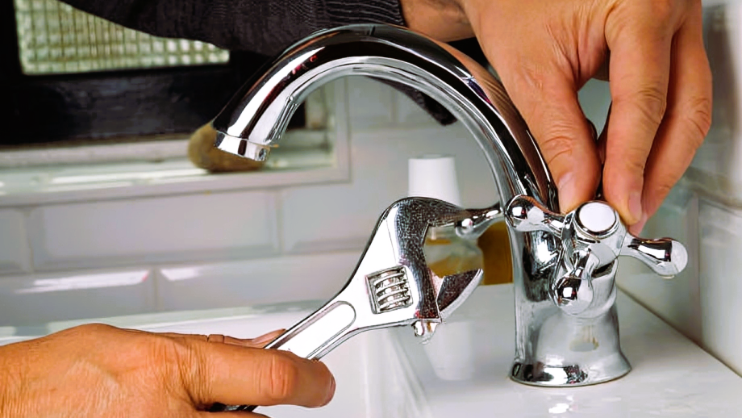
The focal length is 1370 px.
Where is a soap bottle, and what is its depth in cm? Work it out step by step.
Position in the image: (442, 237)
Endpoints: (426, 155), (456, 271)
Size in pixels = sqrt((456 - 426)^2 + (271 - 155)^2) = 120 px
Actual size ≈ 6.3 cm
Distance = focal length * actual size / size in pixels = 1370 * 6.3 / 120 = 71.9 cm
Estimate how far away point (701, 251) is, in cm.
57.1
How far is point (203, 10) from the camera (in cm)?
74.6
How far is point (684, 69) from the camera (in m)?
0.52
